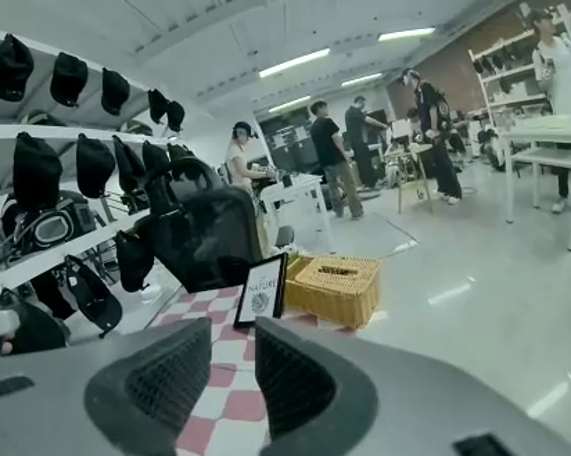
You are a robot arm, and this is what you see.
Distance between the surface at (295, 51) and the surface at (167, 81) please
Round it.
Answer:
approx 2.3 meters
The surface at (176, 282) or the surface at (406, 282), which one's closer?
Answer:
the surface at (176, 282)
What's the depth of the surface at (295, 51) in this frame? Round it.
Answer:
About 3.1 meters.
What's the z-distance of the surface at (112, 39) from the camera? Round it.
Answer:
The camera is 1.2 meters from the surface at (112, 39).
In this photo, does the surface at (121, 63) lie less than 3.3 meters from the point the shot was taken from?
Answer:
yes
